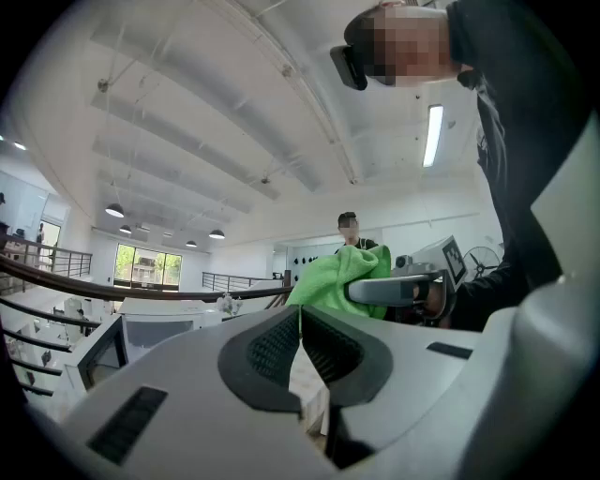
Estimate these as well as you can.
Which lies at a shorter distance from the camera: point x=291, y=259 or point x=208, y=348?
Point x=208, y=348.
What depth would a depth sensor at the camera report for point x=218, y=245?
6.00 meters.
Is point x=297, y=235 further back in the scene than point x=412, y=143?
Yep.
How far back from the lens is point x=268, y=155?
2.92 meters.
